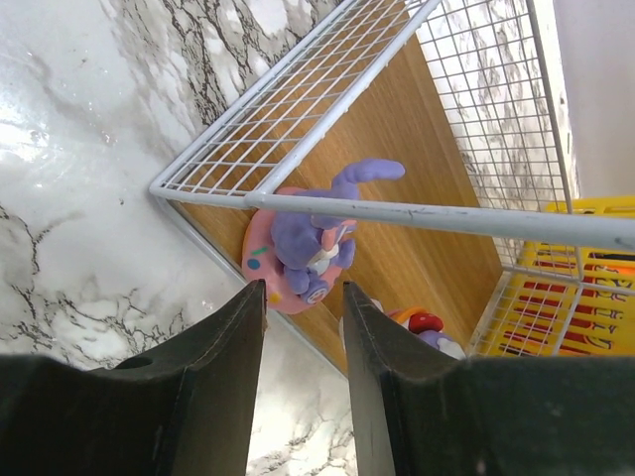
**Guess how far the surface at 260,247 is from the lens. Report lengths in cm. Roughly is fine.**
Around 18 cm

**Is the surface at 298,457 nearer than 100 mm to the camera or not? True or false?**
False

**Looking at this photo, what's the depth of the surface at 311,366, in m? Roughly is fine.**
Around 0.25 m

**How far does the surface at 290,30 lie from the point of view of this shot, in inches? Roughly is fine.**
Around 8 in

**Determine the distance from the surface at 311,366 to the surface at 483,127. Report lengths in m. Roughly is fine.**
Around 0.26 m

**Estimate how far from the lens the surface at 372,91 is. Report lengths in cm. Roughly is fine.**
Around 23 cm

